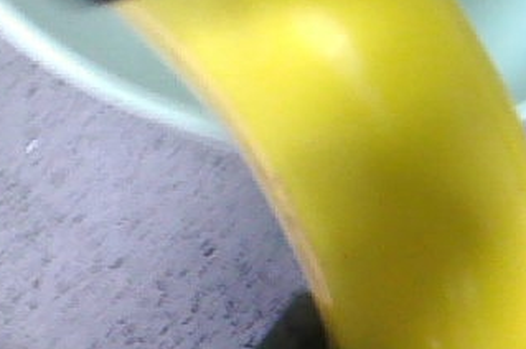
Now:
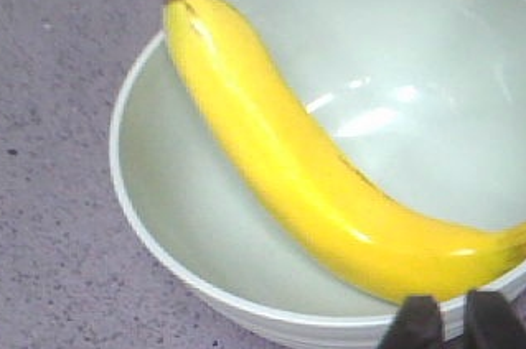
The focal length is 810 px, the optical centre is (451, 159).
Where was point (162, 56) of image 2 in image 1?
out of view
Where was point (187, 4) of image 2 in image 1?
out of view
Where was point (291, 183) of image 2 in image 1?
out of view
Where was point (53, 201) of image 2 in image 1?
out of view
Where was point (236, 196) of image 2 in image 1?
out of view
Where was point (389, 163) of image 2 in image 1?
out of view
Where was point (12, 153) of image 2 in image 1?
out of view
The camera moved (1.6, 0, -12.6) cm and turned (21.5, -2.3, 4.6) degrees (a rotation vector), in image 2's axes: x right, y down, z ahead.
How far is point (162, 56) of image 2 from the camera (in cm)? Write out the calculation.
In image 1: out of view, so can't triangulate
Depth by eye ≈ 34.2 cm
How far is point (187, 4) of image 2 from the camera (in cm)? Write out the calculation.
In image 1: out of view, so can't triangulate
Depth by eye ≈ 33.6 cm
